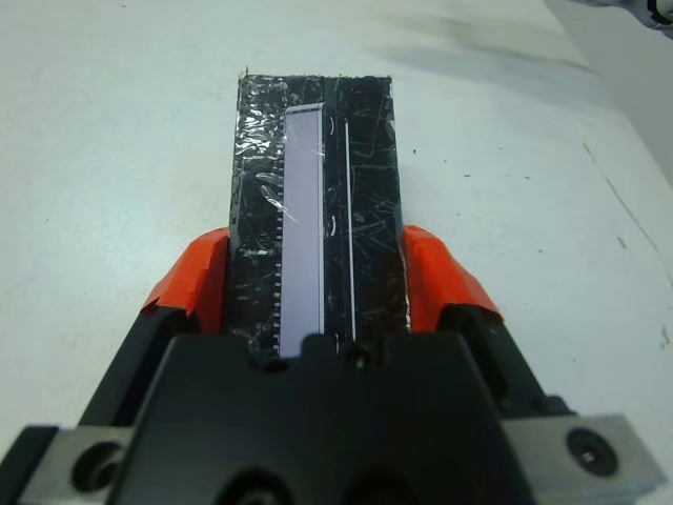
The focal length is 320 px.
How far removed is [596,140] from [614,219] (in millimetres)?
71

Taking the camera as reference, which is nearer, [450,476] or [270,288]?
[450,476]

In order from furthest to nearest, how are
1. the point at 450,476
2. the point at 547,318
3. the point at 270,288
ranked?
the point at 547,318, the point at 270,288, the point at 450,476

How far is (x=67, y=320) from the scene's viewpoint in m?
0.117

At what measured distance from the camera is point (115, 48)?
0.680 feet

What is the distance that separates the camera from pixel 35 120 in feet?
0.550

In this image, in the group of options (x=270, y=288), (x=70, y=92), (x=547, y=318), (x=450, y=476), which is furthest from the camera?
(x=70, y=92)

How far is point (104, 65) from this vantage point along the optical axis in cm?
19.7

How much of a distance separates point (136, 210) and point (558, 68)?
326 millimetres

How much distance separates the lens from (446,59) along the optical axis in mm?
240

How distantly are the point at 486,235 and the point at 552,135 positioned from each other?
109 mm

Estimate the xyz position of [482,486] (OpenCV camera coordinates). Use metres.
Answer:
(0.021, 0.028, 0.039)

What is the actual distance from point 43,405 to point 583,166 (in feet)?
0.943

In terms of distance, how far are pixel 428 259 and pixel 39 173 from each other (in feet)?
0.593

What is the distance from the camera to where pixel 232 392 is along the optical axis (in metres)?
0.050

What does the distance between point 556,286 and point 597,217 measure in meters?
0.061

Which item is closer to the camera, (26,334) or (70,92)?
(26,334)

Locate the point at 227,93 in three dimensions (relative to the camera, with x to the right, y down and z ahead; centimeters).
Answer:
(-5.5, -10.5, 19.4)

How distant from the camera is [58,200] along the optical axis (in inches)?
5.65

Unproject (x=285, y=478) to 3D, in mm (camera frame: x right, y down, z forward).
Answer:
(-4, 27, 40)

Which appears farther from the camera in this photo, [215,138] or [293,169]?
[215,138]

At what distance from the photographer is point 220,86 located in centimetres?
19.7

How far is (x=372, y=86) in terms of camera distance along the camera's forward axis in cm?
12.4
